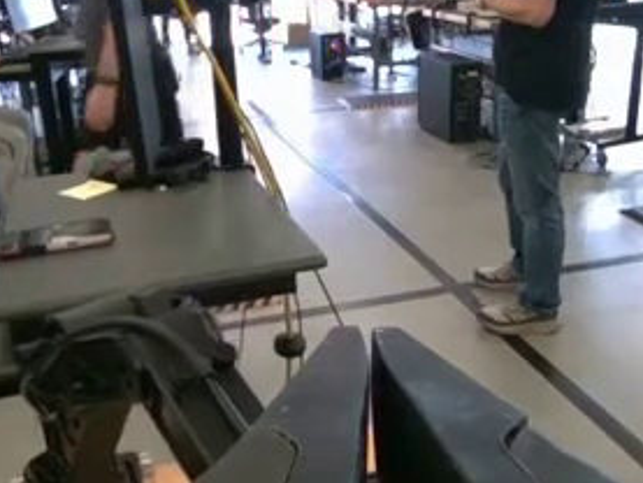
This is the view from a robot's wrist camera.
Q1. How far is the spot at (x=75, y=479) from where the picture was taken (m)? Digits only.
A1. 0.58

Q2. How far off is the spot at (x=335, y=101) from whoever took this picture (m)? Digits only.
A2. 6.20

Q3. How far is the spot at (x=542, y=235) from me, looking through this camera (m)? Digits only.
A3. 2.70

Q4. State how much farther from the camera the spot at (x=360, y=114) is than the spot at (x=439, y=416). I need it in m. Digits only.
A4. 5.97

